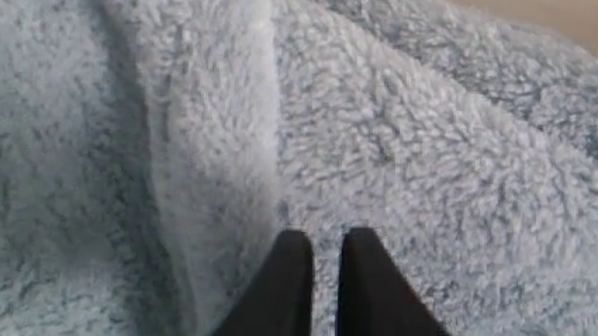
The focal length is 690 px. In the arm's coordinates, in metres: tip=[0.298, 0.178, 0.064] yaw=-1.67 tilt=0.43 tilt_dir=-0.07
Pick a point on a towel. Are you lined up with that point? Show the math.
Towel: at (140, 85)
Spot straight below the gripper: (328, 255)
Gap right in the picture ≈ -0.038 m
Gap up in the picture ≈ 0.034 m
Picture right, in the arm's axes = (cos(yaw), sin(yaw)) = (cos(-1.67), sin(-1.67)) = (-0.099, -0.995)
Picture up, in the arm's axes = (-sin(yaw), cos(yaw)) = (0.995, -0.099)
Move = gap right · picture right + gap up · picture up = -0.038 · (-0.099, -0.995) + 0.034 · (0.995, -0.099) = (0.038, 0.034) m
Goal = tip + move = (0.298, 0.178) + (0.038, 0.034) = (0.336, 0.212) m
Distance to move = √(0.038² + 0.034²) = 0.051 m
Lined up (within 0.02 m)? 0.051 ≥ 0.02, so no
